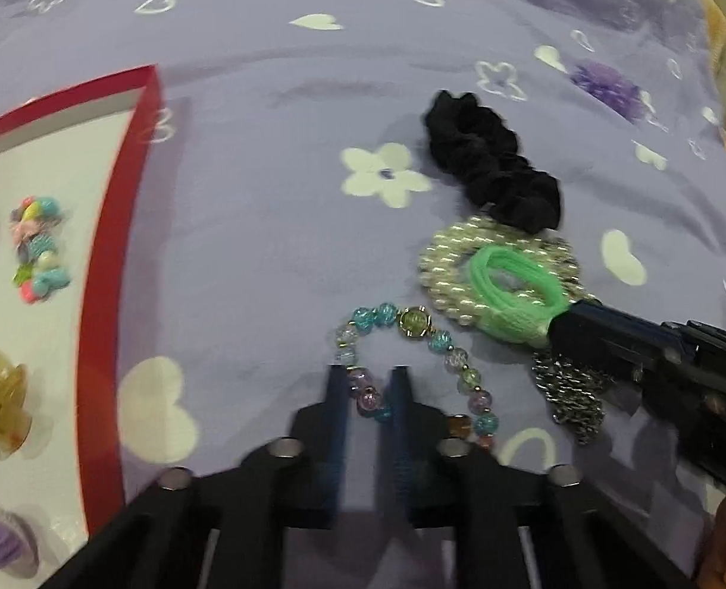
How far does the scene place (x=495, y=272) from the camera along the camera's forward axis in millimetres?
145

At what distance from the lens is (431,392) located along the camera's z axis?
0.13m

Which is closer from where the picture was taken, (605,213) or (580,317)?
(580,317)

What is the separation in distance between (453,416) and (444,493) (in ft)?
0.19

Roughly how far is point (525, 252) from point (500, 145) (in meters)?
0.06

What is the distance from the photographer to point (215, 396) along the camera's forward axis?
4.56 inches

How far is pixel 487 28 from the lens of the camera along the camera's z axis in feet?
0.89

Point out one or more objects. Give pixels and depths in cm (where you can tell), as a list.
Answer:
- beaded bracelet [413,322]
- pearl bracelet [443,262]
- red-rimmed tray [113,227]: 12.2 cm
- purple bedspread [265,227]: 15.0 cm

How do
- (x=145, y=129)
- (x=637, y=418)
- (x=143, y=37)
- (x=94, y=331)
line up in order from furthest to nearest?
(x=143, y=37), (x=145, y=129), (x=637, y=418), (x=94, y=331)

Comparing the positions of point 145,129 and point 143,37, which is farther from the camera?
point 143,37

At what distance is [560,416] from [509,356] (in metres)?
0.04

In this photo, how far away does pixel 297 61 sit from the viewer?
195 mm

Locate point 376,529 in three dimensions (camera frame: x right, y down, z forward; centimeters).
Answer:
(0.4, 7.8, 10.3)

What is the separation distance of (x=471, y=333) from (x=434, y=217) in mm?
57

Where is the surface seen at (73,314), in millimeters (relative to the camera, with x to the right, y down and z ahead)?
(-123, 9, 120)

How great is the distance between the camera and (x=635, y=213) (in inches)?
7.67

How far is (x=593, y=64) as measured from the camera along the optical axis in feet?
0.84

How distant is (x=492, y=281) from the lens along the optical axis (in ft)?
0.47
